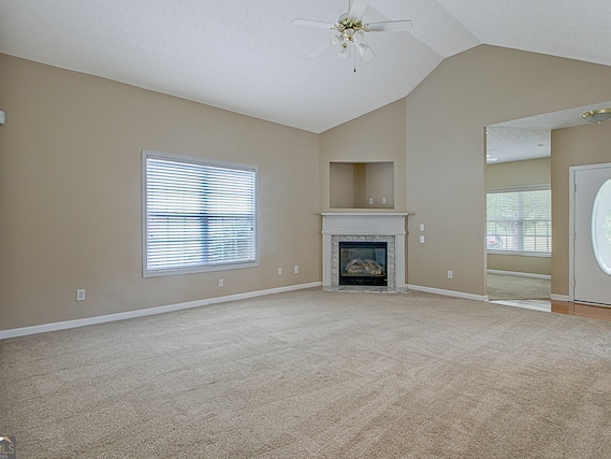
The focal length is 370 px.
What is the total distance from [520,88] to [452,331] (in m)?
3.65

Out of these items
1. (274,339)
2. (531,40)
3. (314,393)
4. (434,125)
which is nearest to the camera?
(314,393)

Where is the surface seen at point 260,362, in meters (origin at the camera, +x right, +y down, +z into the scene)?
(-0.40, 1.17, 3.23)

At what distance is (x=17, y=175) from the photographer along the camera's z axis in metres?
3.86

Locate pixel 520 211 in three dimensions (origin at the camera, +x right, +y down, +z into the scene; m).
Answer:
(5.08, -0.43, 8.93)

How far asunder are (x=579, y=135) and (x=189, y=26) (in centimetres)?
581

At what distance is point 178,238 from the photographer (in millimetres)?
5274

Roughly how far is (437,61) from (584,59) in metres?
2.14

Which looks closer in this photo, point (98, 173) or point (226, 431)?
point (226, 431)

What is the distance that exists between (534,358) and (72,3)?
5404 millimetres

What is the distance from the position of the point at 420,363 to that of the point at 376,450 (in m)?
1.40

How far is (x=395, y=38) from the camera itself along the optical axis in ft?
16.9

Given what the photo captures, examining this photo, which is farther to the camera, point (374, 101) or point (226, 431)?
point (374, 101)

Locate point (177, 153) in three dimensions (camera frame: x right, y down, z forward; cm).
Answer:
(-184, -110, 523)

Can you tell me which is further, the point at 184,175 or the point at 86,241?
the point at 184,175

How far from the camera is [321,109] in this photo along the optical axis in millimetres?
6427

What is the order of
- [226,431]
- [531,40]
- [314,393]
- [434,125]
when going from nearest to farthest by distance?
[226,431]
[314,393]
[531,40]
[434,125]

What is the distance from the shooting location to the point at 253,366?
3154 millimetres

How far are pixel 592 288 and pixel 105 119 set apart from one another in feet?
24.0

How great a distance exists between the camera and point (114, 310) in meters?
4.60

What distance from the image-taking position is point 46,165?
4.06 meters

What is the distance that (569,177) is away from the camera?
595 cm

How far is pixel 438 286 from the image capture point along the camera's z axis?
653cm
